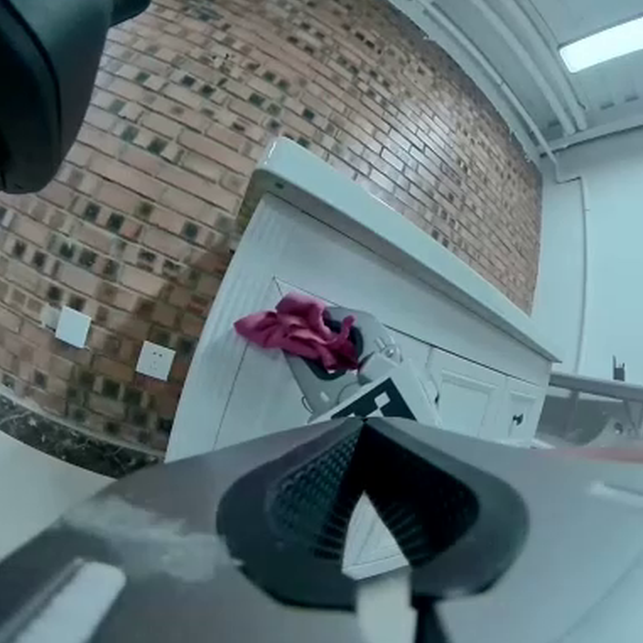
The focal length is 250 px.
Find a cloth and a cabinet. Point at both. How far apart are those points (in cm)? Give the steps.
Cloth: at (299, 329), depth ~ 24.1 cm
Cabinet: at (233, 341), depth ~ 25.8 cm
Difference across the image ~ 8.0 cm
Depth difference = 25.8 - 24.1 = 1.7 cm
Total distance = sqrt(difference across the image**2 + depth difference**2) = sqrt(8.0**2 + 1.7**2) = 8.2 cm
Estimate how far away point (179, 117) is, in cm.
58.4
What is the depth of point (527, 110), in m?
1.72
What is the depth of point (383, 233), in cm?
31.1
